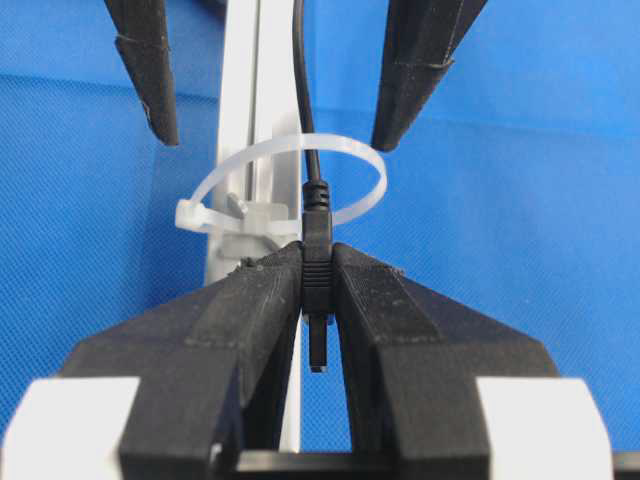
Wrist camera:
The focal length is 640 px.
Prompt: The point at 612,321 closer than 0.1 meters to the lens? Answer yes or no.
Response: No.

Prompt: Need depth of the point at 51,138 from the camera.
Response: Looks like 0.239 meters.

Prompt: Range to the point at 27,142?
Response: Close to 0.236 meters.

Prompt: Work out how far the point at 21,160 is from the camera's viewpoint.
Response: Roughly 0.232 meters.

